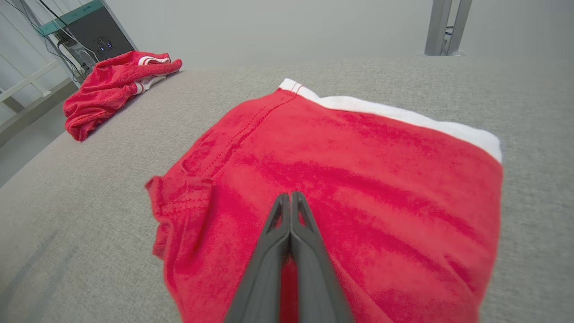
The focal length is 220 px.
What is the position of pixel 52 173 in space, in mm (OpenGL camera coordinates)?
(-314, 9, -284)

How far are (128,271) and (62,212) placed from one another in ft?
0.46

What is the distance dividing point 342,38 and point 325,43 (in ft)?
0.15

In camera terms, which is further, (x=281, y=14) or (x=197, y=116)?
(x=281, y=14)

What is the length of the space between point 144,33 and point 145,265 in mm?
928

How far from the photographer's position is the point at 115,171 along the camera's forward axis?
236mm

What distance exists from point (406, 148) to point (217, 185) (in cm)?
11.9

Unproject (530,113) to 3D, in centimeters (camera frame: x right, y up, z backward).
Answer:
(17.8, 4.9, -15.2)

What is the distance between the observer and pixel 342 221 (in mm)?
117

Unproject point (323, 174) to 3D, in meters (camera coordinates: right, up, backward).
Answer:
(0.022, 0.003, -0.133)

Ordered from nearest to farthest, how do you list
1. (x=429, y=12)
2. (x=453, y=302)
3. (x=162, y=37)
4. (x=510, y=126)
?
(x=453, y=302), (x=510, y=126), (x=429, y=12), (x=162, y=37)

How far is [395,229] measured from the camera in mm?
109

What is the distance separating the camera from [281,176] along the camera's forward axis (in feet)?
0.45

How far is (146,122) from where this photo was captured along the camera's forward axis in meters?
0.29

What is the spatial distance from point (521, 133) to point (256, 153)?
0.591 ft

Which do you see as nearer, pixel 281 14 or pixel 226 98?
pixel 226 98

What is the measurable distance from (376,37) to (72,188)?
0.62 meters

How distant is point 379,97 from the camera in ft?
0.66

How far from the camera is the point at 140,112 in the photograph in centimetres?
32.6

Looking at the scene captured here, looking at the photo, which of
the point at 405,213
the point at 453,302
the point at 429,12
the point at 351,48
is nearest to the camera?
the point at 453,302

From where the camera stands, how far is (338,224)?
116 mm

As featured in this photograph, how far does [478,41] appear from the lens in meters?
0.43
